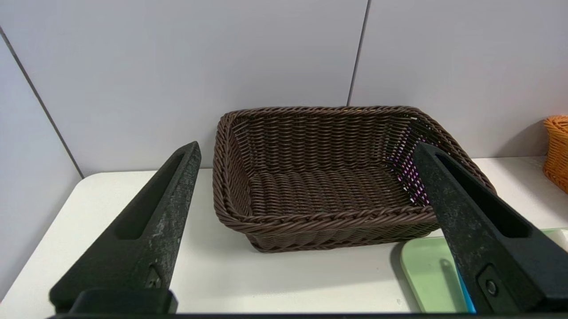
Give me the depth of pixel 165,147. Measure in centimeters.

43.5 cm

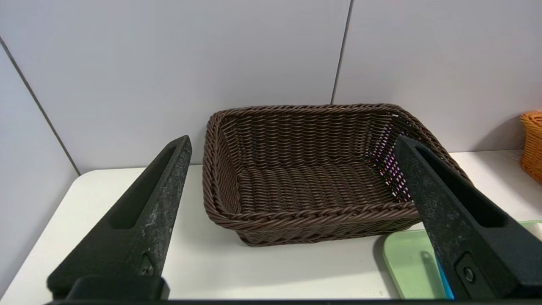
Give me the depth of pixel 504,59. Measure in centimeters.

40.0 cm

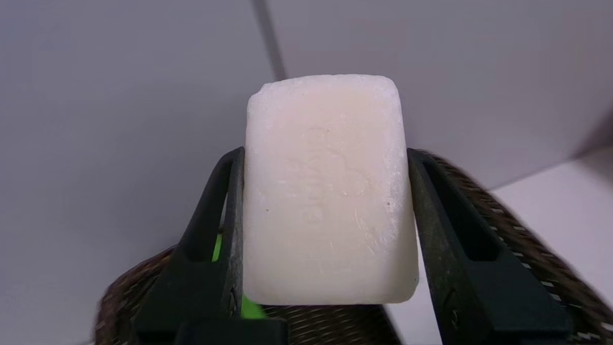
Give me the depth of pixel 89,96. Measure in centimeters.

19.2 cm

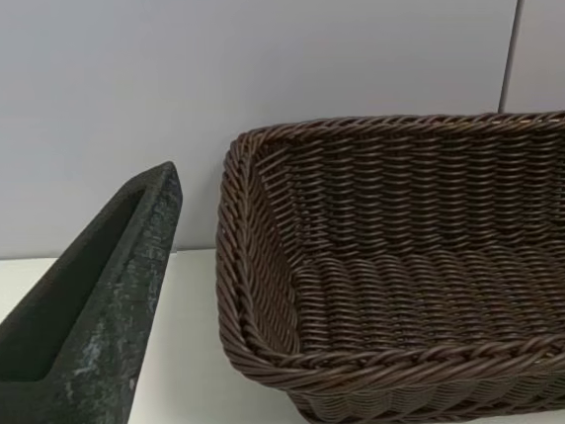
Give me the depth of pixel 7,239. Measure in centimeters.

49.3 cm

